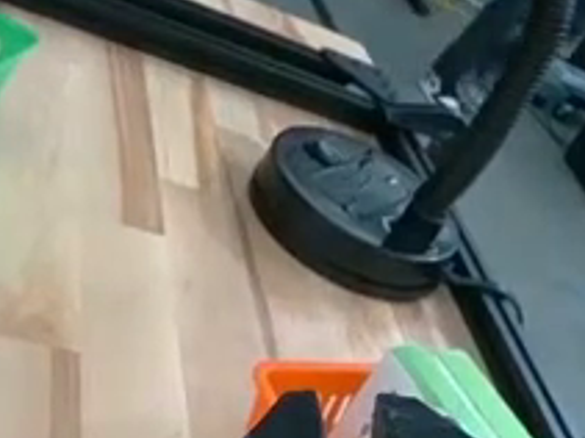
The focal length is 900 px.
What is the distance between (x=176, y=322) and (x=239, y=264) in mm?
68

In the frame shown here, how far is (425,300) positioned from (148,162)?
174 mm

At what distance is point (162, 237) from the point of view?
444mm

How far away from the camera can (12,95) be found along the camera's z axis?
19.02 inches

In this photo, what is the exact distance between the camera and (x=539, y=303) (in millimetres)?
2521

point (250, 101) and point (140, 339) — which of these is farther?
point (250, 101)

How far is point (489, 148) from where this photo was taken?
47.7 cm

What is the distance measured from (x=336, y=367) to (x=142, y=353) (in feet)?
0.293

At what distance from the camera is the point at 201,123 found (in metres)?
0.559

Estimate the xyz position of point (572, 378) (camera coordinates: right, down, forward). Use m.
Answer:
(0.711, 0.407, 2.277)

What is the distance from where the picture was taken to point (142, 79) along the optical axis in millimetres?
570

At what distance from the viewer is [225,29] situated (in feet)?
2.170

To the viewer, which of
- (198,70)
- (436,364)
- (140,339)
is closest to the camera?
(436,364)

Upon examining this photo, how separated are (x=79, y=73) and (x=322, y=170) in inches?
6.13

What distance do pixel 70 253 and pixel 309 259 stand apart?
136 mm

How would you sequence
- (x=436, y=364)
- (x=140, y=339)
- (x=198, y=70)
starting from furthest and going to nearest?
(x=198, y=70) > (x=140, y=339) > (x=436, y=364)

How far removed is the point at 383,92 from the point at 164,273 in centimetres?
32.1

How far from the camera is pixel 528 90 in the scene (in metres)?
0.462

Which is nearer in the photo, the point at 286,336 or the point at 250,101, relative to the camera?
the point at 286,336

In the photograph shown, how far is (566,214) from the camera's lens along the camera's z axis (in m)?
3.141

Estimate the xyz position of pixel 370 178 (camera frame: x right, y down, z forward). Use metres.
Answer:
(0.046, -0.023, 0.545)

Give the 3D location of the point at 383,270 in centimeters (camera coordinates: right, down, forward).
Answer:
(4.9, 2.8, 48.7)

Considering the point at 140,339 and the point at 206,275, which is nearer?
the point at 140,339
